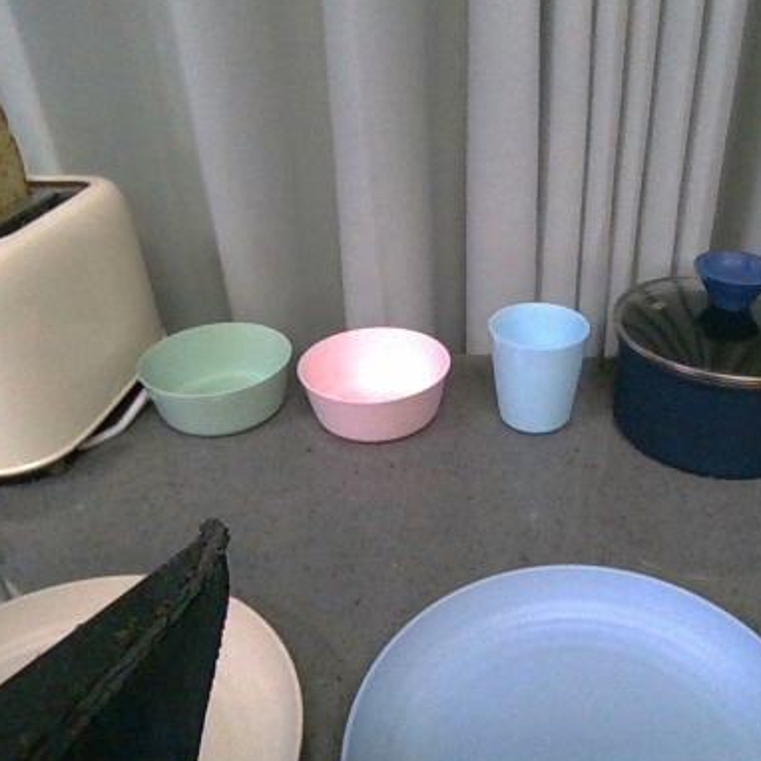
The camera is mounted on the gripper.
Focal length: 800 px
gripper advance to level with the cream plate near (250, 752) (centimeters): 15.3
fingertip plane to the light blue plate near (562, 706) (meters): 0.187
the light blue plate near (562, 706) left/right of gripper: right
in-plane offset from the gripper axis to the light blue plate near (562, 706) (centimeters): right: 2.9 and down: 27.0
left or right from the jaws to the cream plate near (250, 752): left
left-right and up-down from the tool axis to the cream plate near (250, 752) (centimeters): left: 11.8 and down: 26.0
